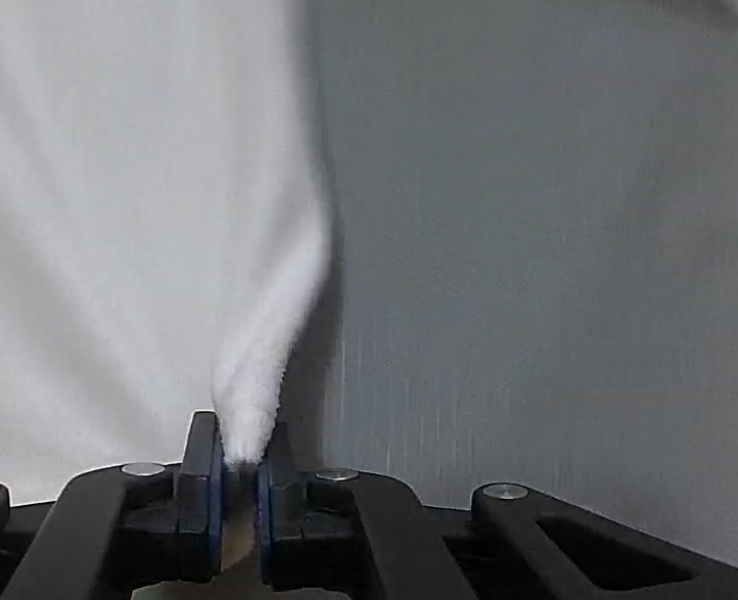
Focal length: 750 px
Query: distance from camera to point (398,50), in meters? Just the number.
Result: 0.214
Query: What's the as-the-crow-flies distance from point (464,214) to point (398,50), in meters? Just the number.
Result: 0.053
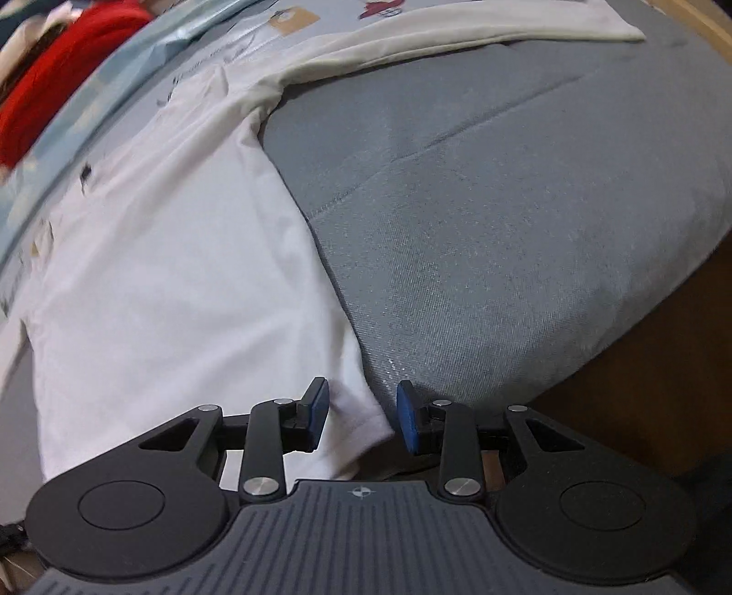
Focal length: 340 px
Query: distance from camera to point (410,300), in meters? Just the number.
Result: 0.200
Query: What's the as-the-crow-flies distance from point (390,500) to point (543,352), in meters? Just the number.
Result: 0.151
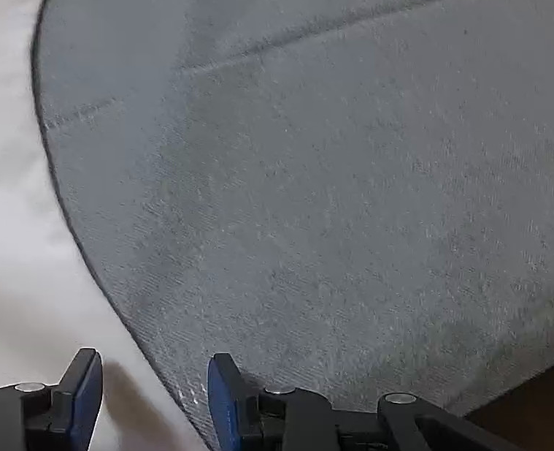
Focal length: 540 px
Query: distance from camera to point (297,349), in meters? Just the number.
Result: 0.189
Query: What's the as-the-crow-flies distance from point (106,147) to point (297,349), in meters? Just the number.
Result: 0.117
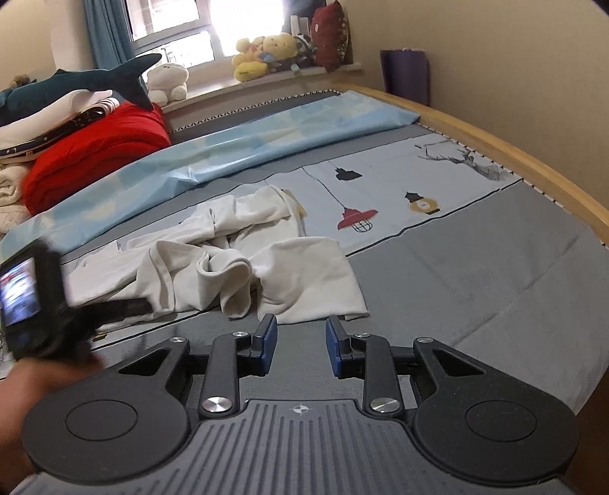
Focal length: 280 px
Query: distance from camera to point (229,271), in meters? Just the number.
Result: 0.323
Query: What's the as-the-crow-flies distance from point (308,240) to point (496,253), in meters? Just the number.
Result: 0.296
